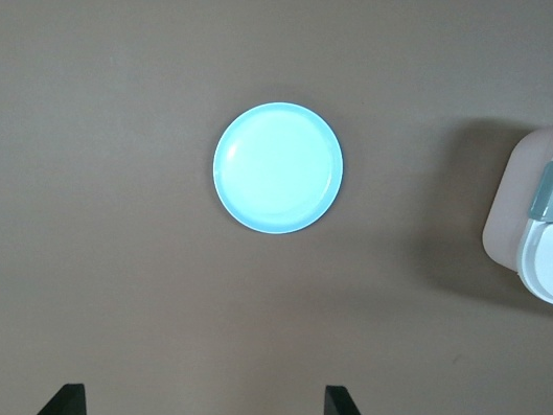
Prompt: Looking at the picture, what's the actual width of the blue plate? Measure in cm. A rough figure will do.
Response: 19

